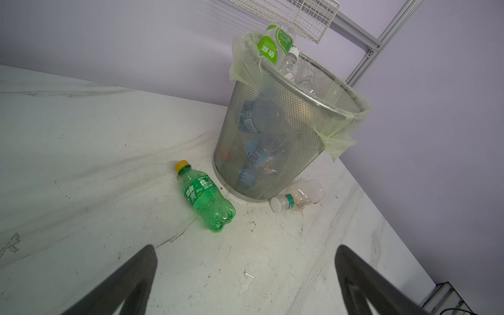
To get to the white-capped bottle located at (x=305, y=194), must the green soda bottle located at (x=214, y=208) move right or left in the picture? right
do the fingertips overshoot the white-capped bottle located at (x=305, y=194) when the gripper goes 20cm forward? no
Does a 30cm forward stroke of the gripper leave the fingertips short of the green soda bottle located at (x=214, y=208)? no
